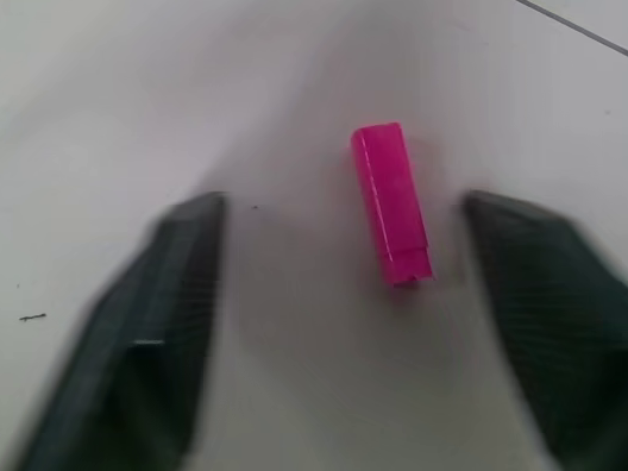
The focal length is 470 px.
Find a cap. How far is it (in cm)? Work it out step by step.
Pixel: (391, 202)
Edge pixels: (366, 210), (417, 198)
Span in the image = √((417 - 366)² + (210 - 198)²) = 52 px
Real span ≈ 1.0 cm
Depth = focal length · real span / span in the image = 470 · 1.0 / 52 = 9.0 cm
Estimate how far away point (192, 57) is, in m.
0.116
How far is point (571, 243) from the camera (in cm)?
7.1
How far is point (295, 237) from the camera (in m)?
0.102
